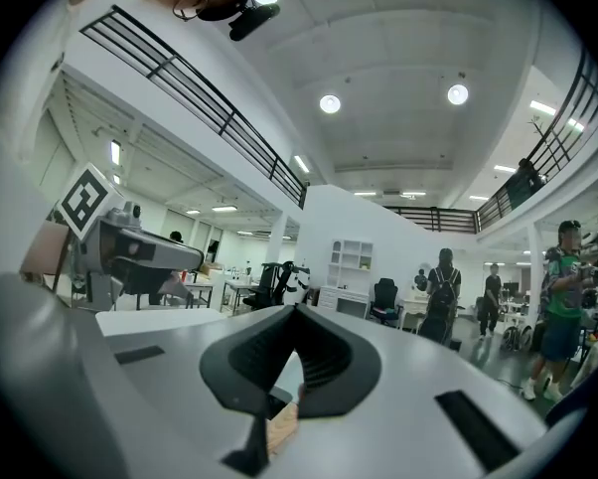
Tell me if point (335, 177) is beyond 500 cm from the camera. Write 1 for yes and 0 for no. 1
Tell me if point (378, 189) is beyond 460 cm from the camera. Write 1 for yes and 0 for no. 1
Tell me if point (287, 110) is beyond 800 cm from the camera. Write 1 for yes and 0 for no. 0
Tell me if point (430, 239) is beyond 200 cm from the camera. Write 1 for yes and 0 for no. 1
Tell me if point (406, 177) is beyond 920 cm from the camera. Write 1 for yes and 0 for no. 0
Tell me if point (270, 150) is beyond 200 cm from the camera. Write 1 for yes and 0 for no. 1
